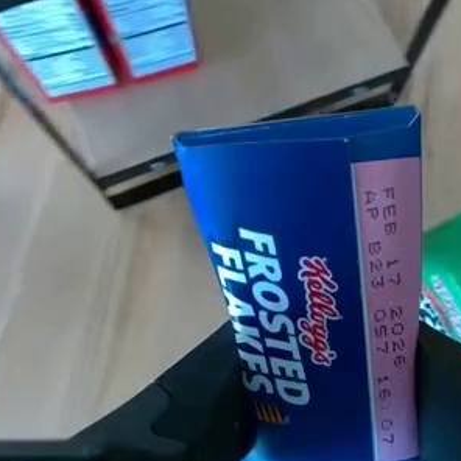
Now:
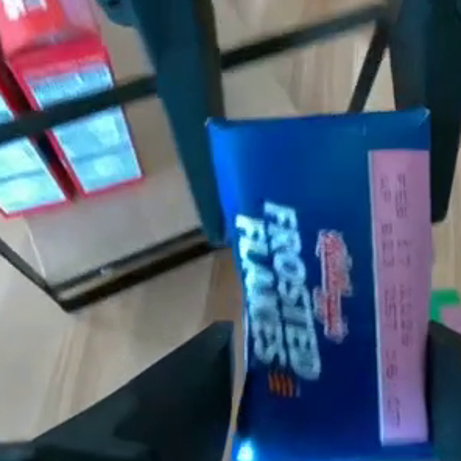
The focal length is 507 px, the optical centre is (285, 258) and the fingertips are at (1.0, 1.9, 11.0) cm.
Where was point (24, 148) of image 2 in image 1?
[69, 15]
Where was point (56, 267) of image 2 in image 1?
[104, 158]
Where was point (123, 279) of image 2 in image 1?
[174, 177]
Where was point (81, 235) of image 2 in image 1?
[129, 126]
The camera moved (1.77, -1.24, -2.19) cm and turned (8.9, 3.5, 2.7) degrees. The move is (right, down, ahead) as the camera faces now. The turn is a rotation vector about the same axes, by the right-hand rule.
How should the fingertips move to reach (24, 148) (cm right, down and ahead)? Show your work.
In image 1: (69, 15)
Lens distortion: small
With the camera's turn undone = (69, 15) rotated by (-8.9, -3.5, -2.7) degrees = (36, 111)
Disparity in y = 111 - 148 = -37 px
Pixels from centre = 111 - 258 = -147 px
Depth = (focal length * move down - pixels from centre * move ahead) / disparity = (507 * (-1.24) - (-147) * (-2.19)) / (-37) = (-628.68 - 321.93) / (-37) = -950.61 / (-37) = 25.7 cm
Right of the camera ~ -13.4 cm
Down from the camera ~ -5.6 cm
Offset = (right, down, depth) - fingertips = (-13.4, -5.6, 25.7) - (1.0, 1.9, 11.0) = (-14.4, -7.5, 14.7) cm
Between the fingers? no
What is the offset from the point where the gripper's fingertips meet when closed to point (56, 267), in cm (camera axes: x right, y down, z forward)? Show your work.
In image 1: (104, 158)
Lens distortion: small
With the camera's turn undone = (104, 158) rotated by (-8.9, -3.5, -2.7) degrees = (69, 246)
Disparity in y = 246 - 267 = -21 px
Pixels from centre = 246 - 258 = -12 px
Depth = (focal length * move down - pixels from centre * move ahead) / disparity = (507 * (-1.24) - (-12) * (-2.19)) / (-21) = (-628.68 - 26.28) / (-21) = -654.96 / (-21) = 31.2 cm
Right of the camera = (x - centre x) * depth / focal length = (56 - 285) * 31.2 / 507 = -14.1 cm
Down from the camera = (y - centre y) * depth / focal length = (267 - 258) * 31.2 / 507 = 0.6 cm
Offset = (right, down, depth) - fingertips = (-14.1, 0.6, 31.2) - (1.0, 1.9, 11.0) = (-15.1, -1.3, 20.2) cm
Between the fingers? no
